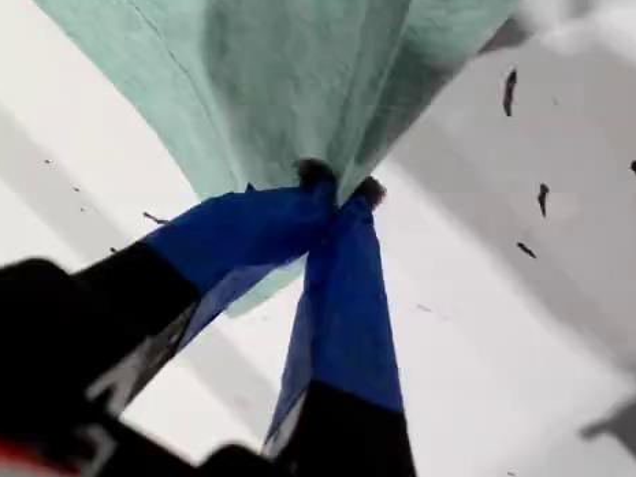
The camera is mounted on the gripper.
i need the depth for the spot at pixel (59, 167) -> Around 23.5 centimeters
Please report the distance between the lens and the spot at pixel (441, 342). -> Around 20.8 centimeters
From where this photo was taken, how far away is the spot at pixel (423, 447)? -> Around 24.2 centimeters
